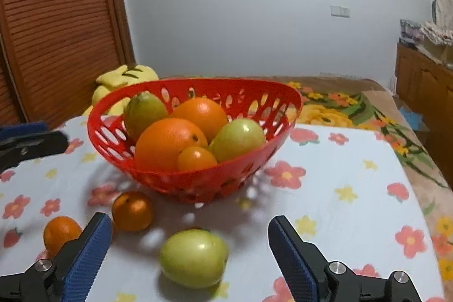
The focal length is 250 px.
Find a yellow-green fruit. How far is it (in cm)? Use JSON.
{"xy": [144, 108], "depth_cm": 28.2}
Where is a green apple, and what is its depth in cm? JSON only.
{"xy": [192, 257], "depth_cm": 16.6}
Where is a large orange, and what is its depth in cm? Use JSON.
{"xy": [166, 137], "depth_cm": 23.4}
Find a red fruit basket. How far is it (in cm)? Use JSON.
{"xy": [267, 103], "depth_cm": 30.7}
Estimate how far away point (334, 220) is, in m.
0.22
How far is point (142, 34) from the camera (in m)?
2.15
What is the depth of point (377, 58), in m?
1.54
